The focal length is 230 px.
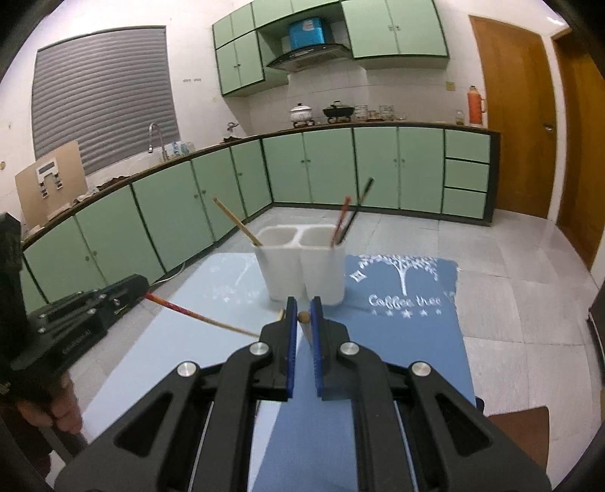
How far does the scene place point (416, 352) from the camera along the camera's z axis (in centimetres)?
27.9

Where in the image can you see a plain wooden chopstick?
[303,317]

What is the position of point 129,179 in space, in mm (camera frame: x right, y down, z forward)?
(-1086, -426, 1103)

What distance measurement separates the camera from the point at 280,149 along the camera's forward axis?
2.061 m

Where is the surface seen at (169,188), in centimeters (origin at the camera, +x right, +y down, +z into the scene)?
(-91.6, -40.5, 136.3)

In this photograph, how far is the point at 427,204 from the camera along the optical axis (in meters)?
1.667

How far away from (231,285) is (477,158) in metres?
1.787

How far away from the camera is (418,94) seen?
1.617 metres

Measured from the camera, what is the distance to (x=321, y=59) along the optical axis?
1.690 meters

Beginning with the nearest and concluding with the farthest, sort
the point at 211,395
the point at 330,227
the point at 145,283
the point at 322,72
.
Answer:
the point at 211,395, the point at 145,283, the point at 330,227, the point at 322,72

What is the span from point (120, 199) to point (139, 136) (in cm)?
84.1

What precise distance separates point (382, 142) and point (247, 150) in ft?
3.916

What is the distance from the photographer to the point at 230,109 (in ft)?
7.541

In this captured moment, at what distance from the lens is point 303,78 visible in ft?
6.724

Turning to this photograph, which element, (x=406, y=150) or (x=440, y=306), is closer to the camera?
(x=440, y=306)

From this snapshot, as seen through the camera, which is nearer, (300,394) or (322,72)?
(300,394)

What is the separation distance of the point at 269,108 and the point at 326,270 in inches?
107.26

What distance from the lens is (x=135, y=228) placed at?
1200 millimetres
